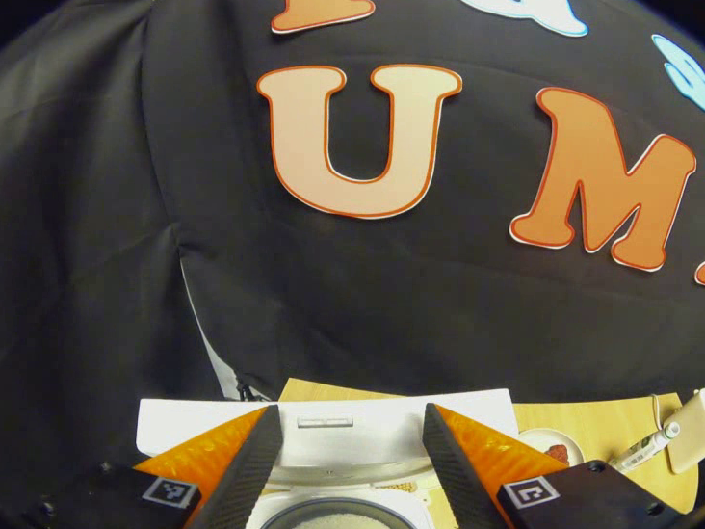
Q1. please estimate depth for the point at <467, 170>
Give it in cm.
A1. 44.1 cm

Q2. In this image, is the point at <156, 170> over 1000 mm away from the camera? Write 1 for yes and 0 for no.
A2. 0

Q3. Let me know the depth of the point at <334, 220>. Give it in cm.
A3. 56.6 cm

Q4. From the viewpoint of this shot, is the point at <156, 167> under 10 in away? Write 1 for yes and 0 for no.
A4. 0

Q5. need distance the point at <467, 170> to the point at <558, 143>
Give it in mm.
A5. 164 mm

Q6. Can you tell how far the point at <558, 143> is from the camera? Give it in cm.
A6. 36.4 cm

